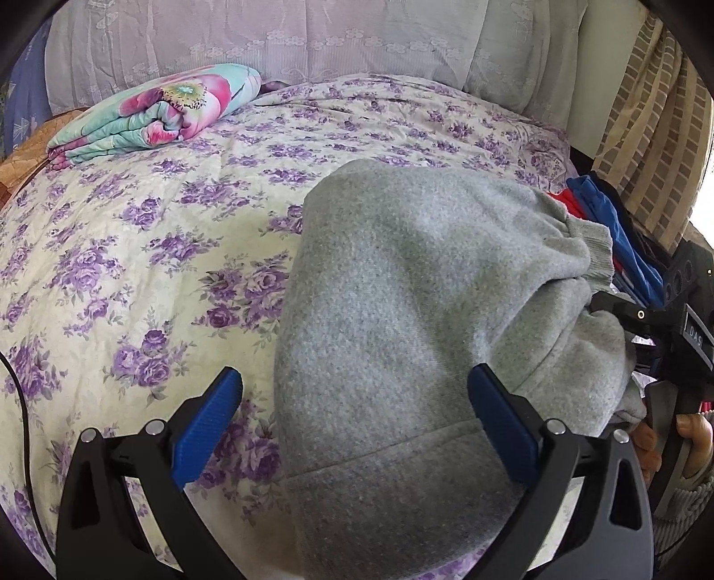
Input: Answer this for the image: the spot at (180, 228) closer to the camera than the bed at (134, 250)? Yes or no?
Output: no
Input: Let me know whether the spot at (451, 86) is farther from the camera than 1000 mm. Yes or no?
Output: no
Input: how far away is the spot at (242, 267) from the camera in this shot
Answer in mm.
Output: 183 mm
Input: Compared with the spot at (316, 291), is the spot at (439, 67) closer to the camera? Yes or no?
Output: no
